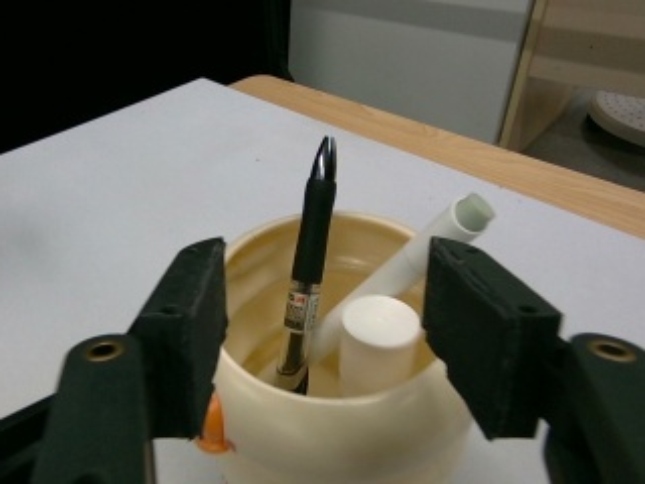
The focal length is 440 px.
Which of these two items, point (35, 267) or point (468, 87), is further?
point (468, 87)

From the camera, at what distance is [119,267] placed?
0.972 ft

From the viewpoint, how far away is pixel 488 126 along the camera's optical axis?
143.9 cm

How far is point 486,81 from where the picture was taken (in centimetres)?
136.6

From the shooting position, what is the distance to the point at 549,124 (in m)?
1.722

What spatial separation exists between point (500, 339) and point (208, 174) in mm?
349

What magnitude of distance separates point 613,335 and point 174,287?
0.254m

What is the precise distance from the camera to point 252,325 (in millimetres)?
186

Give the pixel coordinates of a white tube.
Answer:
(426, 247)

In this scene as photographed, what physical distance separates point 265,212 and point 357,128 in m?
0.198

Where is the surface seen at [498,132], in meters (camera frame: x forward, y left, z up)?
(1.430, -0.554, 0.347)

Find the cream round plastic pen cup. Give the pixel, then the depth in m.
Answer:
(335, 404), 0.111 m

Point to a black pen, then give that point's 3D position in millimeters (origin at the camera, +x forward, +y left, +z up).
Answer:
(311, 265), at (144, 4, -8)

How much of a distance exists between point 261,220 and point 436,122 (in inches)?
52.50

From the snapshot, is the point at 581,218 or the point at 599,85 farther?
the point at 599,85

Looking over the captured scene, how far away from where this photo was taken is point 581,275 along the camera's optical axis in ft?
0.928

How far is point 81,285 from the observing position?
0.283 m

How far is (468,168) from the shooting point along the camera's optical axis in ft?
1.376

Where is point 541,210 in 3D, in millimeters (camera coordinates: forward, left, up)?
(333, -159, 23)

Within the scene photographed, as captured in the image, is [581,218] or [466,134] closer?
[581,218]
